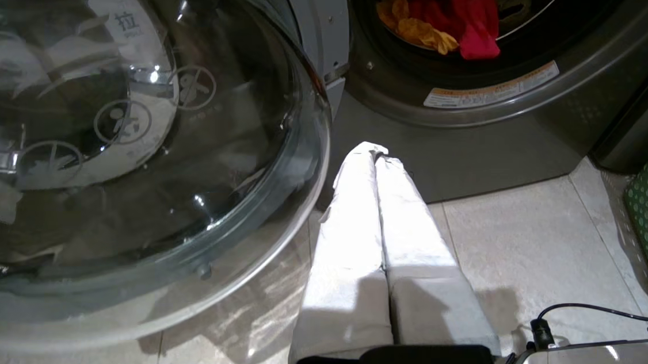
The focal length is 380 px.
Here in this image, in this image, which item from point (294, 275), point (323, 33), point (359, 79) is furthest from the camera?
point (294, 275)

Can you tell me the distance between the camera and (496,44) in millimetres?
667

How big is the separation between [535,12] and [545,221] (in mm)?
456

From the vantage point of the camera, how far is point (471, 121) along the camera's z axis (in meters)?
0.665

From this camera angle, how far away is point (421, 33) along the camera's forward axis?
26.76 inches

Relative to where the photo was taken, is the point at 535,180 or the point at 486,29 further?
the point at 535,180

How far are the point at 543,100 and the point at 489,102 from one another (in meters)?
0.097

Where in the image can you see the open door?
[132,144]

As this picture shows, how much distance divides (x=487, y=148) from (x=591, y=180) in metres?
0.360

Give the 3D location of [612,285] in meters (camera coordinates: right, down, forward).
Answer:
(0.593, 0.214, 0.744)

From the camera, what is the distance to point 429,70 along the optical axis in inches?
25.14

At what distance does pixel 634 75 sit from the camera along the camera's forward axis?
63.0cm

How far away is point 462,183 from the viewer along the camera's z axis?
2.728ft

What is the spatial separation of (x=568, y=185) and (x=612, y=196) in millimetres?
95

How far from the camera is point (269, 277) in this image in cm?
84.7

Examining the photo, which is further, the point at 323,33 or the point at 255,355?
the point at 255,355

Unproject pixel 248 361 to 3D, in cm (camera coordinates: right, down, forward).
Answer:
(-15.1, 36.1, 75.7)

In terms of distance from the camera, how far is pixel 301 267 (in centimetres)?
85.0
